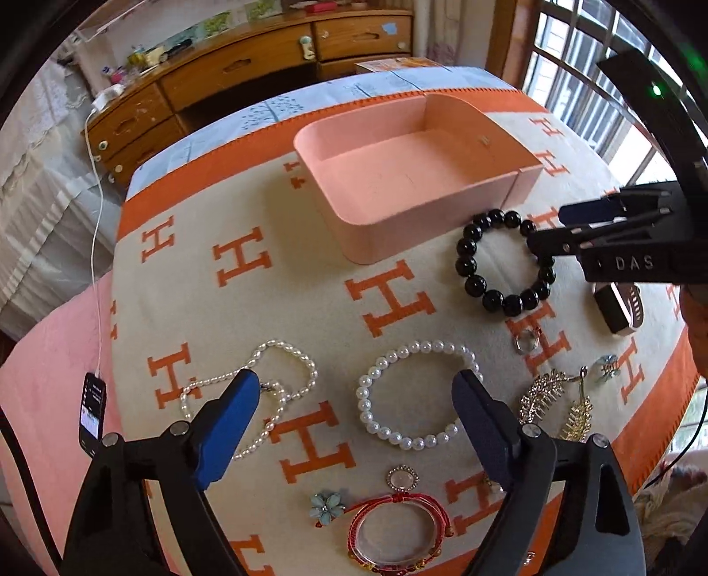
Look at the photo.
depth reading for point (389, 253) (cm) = 18.7
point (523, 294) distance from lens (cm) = 16.4
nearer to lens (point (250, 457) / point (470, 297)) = point (250, 457)
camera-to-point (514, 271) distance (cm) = 18.1
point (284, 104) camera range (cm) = 30.3
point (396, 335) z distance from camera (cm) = 17.1
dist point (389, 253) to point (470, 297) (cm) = 6.4
